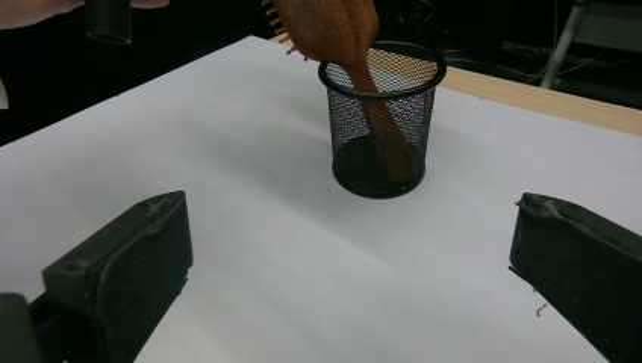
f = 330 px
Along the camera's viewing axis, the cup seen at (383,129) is 22.7 cm out.
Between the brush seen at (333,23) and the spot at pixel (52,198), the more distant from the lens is the spot at pixel (52,198).
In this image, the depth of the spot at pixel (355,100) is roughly 21.6 cm.
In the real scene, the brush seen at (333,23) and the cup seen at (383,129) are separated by 8.2 cm, point to point.
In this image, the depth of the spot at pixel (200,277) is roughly 23.3 cm.
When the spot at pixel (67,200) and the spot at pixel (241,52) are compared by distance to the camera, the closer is the spot at pixel (67,200).
